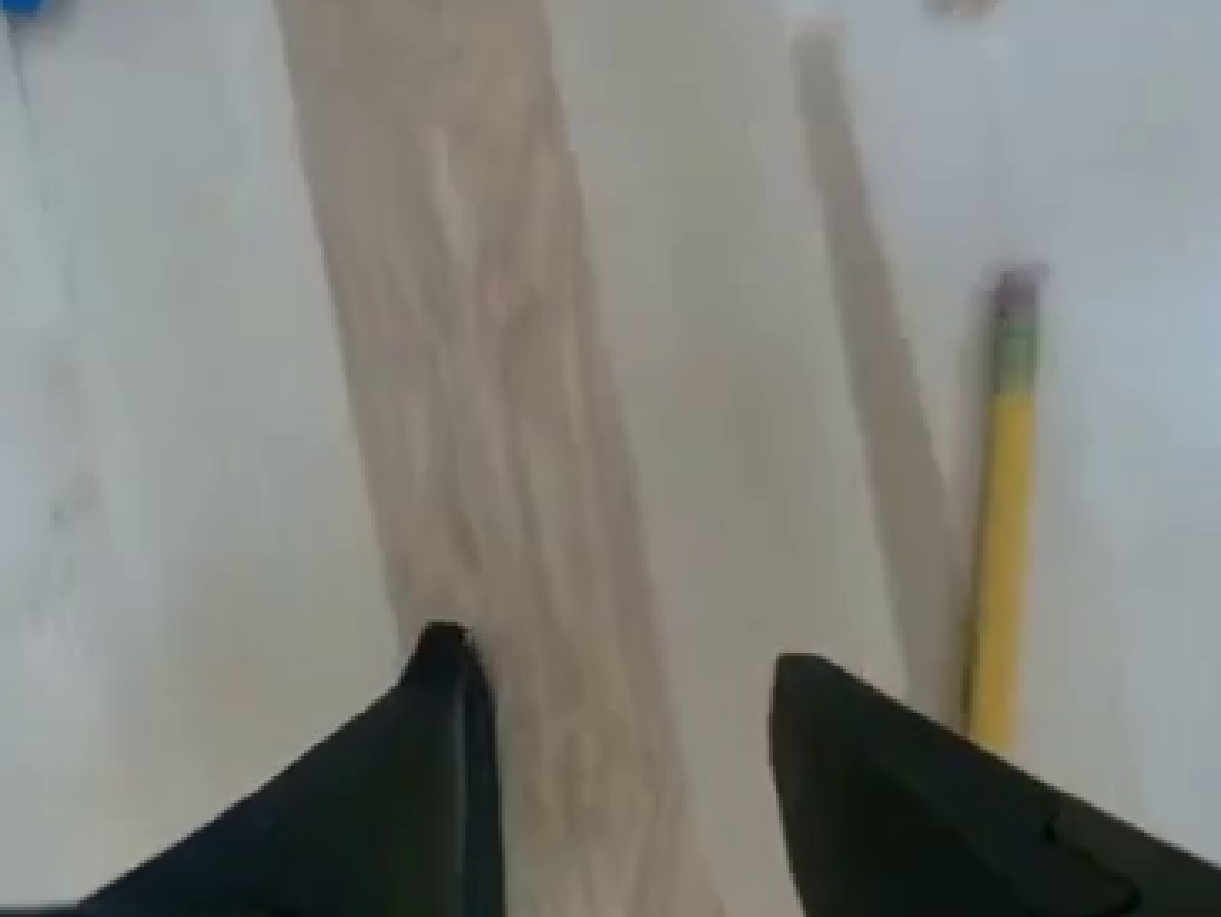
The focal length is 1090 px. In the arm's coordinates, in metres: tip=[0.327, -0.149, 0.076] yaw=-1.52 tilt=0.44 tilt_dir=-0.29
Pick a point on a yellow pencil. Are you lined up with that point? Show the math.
Yellow pencil: pixel (998, 513)
Spot straight below the gripper: (518, 664)
Error right in the picture ≈ 0.090 m
Error up in the picture ≈ 0.027 m
Picture right, in the arm's axes = (cos(yaw), sin(yaw)) = (cos(-1.52), sin(-1.52)) = (0.051, -0.999)
Picture up, in the arm's axes = (-sin(yaw), cos(yaw)) = (0.999, 0.051)
Move = error right * picture right + error up * picture up = 0.090 * (0.051, -0.999) + 0.027 * (0.999, 0.051) = (0.032, -0.089) m
New position = tip + move = (0.327, -0.149) + (0.032, -0.089) = (0.359, -0.238) m
Length of the move = sqrt(0.032^2 + (-0.089)^2) = 0.095 m
Lined up (within 0.02 m)? 0.095 >= 0.02, so no
